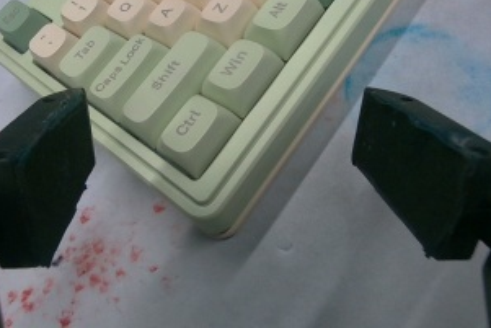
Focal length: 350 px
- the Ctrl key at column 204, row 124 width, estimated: 17 mm
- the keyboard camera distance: 120 mm
